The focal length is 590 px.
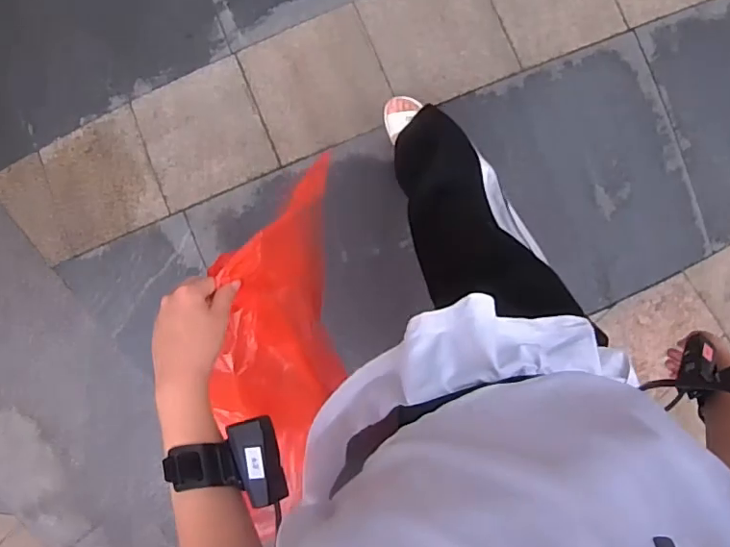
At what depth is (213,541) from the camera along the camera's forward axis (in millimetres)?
417

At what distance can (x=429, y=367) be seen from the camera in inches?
17.74

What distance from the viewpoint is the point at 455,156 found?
108.9 centimetres

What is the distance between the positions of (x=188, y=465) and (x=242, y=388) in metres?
0.214

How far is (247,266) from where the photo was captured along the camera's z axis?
1.855 feet

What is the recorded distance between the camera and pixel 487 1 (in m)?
1.282

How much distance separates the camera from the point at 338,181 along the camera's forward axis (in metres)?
1.355

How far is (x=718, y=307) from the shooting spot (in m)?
1.392

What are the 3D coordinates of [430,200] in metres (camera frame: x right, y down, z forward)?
(0.114, -0.125, 1.013)

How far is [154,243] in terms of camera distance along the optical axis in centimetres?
147.3

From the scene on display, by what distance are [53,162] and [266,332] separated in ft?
3.819

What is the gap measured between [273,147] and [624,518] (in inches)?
49.93

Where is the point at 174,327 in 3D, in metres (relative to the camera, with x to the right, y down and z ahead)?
(-0.157, 0.046, 0.474)

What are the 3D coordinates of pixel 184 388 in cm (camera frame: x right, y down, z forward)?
(-14.4, 9.4, 45.5)

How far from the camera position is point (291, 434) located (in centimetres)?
68.0
